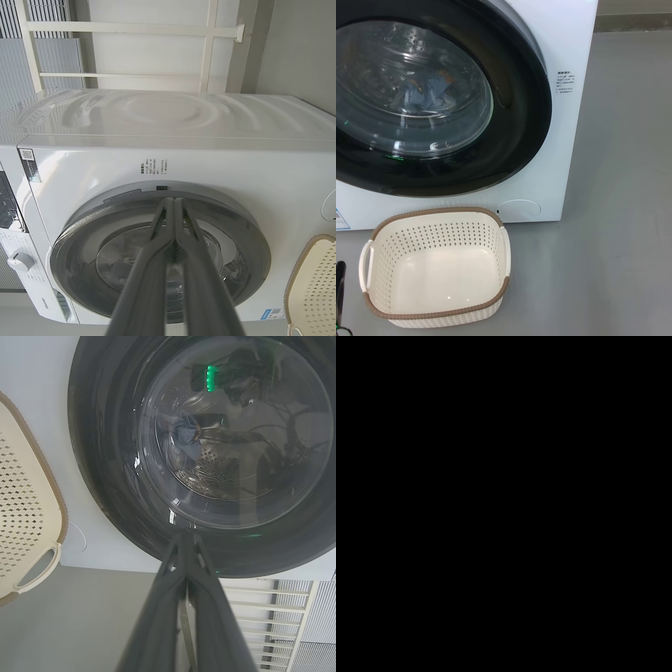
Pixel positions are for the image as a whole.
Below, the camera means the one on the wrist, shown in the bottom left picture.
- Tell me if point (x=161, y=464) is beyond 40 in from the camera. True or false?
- false
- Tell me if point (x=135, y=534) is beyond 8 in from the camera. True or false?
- true
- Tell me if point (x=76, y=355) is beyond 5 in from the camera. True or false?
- true
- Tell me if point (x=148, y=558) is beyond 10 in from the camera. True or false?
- true
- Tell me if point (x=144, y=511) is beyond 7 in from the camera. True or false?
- true
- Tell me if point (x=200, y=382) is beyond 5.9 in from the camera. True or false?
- true
